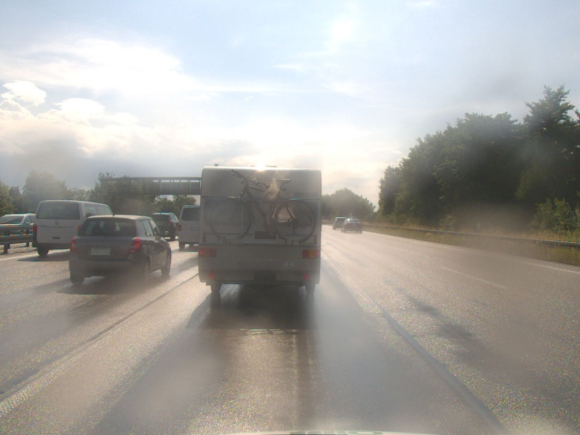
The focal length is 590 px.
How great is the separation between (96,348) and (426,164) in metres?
45.4

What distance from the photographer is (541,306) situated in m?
10.2

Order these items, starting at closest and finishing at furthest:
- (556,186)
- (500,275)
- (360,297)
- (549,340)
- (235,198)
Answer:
(549,340)
(235,198)
(360,297)
(500,275)
(556,186)

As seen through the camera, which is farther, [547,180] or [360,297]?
[547,180]

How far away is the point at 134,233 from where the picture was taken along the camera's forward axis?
1233 cm

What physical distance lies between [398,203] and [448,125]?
1087 inches

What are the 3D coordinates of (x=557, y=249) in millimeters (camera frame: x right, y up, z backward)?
(10398, -1198, -22507)

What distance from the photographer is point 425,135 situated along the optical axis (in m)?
61.1

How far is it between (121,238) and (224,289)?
11.1 feet

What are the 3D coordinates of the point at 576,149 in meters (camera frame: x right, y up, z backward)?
(18.47, 4.19, -37.22)

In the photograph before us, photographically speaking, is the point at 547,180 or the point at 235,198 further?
the point at 547,180

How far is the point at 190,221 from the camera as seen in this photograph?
2687cm

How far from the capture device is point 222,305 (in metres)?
10.2

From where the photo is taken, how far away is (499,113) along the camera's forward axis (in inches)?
1650

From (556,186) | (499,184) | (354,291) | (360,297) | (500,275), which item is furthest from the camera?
(499,184)

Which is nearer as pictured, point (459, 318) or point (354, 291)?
point (459, 318)

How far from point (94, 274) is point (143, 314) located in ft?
11.1

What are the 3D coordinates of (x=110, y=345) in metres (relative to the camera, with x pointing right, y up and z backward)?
(-2.09, -1.42, -6.86)

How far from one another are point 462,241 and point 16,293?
28.3 meters

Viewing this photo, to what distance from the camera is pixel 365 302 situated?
10.7 metres

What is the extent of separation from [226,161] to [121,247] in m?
3.42

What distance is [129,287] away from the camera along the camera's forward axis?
12308 mm

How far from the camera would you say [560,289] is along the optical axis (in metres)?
13.0
